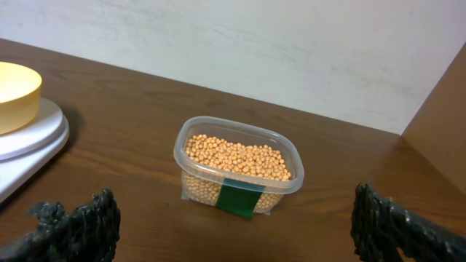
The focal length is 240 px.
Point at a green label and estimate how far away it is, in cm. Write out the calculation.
Pixel: (238, 199)
Endpoints: (220, 191), (257, 202)
Size in the image = sqrt((257 - 220)**2 + (202 - 191)**2) = 39 px
True size ~ 4.5 cm
Distance = focal length * true size / size in the image = 240 * 4.5 / 39 = 27.7 cm
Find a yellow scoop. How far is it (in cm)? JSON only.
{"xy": [20, 79], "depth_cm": 30.4}
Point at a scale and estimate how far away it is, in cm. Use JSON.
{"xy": [31, 115], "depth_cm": 27.0}
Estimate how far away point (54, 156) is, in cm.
30.7
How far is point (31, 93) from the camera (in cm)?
26.5
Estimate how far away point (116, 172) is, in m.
0.310
